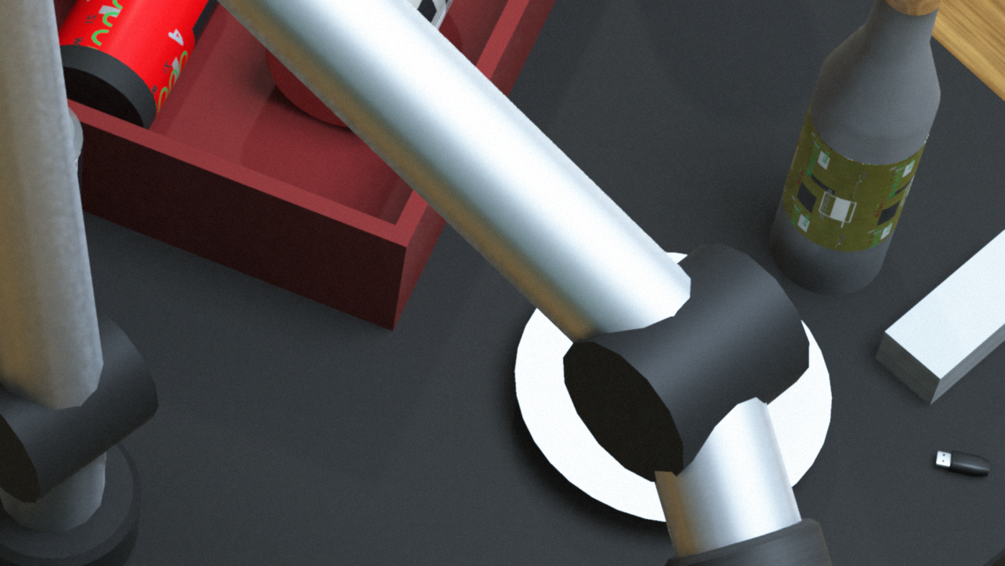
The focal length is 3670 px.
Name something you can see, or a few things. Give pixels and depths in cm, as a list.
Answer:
- plug (963, 463): 182.6 cm

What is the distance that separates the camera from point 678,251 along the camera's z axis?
1.887m

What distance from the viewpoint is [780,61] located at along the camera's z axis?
6.443 feet

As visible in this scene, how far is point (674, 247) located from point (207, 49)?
0.872ft

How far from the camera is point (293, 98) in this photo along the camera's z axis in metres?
1.893

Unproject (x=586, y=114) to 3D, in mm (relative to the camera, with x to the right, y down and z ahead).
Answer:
(44, -88, 1929)

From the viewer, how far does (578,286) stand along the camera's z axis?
1371 millimetres

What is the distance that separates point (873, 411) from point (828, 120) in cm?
16.1

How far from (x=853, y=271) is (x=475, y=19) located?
0.250m

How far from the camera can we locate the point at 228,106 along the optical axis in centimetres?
190.2

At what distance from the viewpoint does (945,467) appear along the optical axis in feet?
6.012

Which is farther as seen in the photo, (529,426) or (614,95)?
(614,95)

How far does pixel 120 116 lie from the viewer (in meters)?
1.844

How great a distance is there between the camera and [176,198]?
1.819m

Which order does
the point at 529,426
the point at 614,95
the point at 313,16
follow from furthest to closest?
the point at 614,95, the point at 529,426, the point at 313,16

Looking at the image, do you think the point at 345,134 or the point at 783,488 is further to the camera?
the point at 345,134

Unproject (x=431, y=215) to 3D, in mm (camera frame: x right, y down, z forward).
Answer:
(-35, -34, 1818)

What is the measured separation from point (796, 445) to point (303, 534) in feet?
0.813
